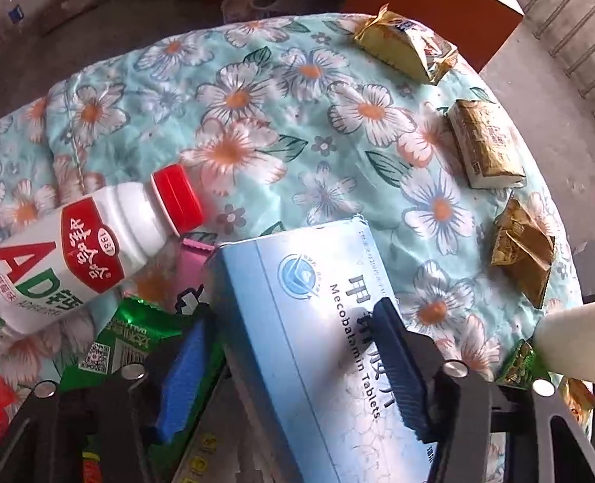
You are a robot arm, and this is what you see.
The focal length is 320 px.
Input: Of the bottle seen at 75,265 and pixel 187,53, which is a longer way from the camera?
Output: pixel 187,53
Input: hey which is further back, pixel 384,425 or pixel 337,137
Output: pixel 337,137
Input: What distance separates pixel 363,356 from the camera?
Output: 11.6 centimetres
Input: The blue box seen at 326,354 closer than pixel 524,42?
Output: yes
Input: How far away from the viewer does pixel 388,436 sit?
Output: 11.1 centimetres
